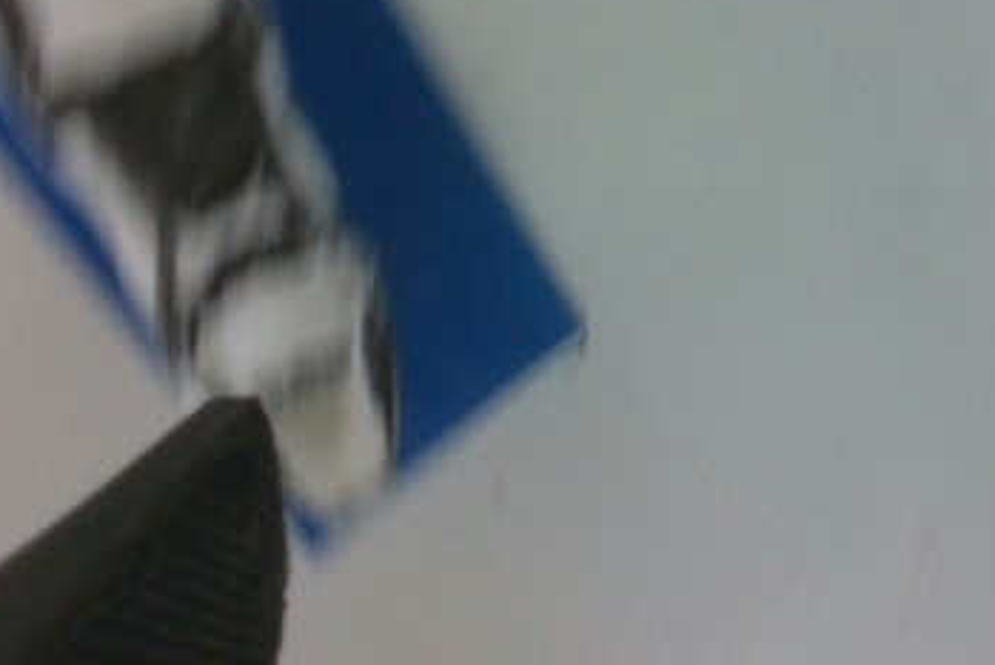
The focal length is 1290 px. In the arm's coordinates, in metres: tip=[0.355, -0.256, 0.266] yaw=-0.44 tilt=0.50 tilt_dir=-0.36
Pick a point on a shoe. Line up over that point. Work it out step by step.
Shoe: at (124, 7)
Where the gripper would land: (248, 44)
Error right in the picture: about -0.023 m
Error up in the picture: about 0.011 m
Picture right, in the arm's axes = (cos(yaw), sin(yaw)) = (cos(-0.44), sin(-0.44)) = (0.905, -0.426)
Picture up, in the arm's axes = (-sin(yaw), cos(yaw)) = (0.426, 0.905)
Move = error right * picture right + error up * picture up = -0.023 * (0.905, -0.426) + 0.011 * (0.426, 0.905) = (-0.016, 0.020) m
Goal = tip + move = (0.355, -0.256) + (-0.016, 0.020) = (0.339, -0.236) m
Distance to move = sqrt((-0.016)^2 + 0.020^2) = 0.026 m
Lined up already (within 0.02 m)? 0.026 >= 0.02, so no
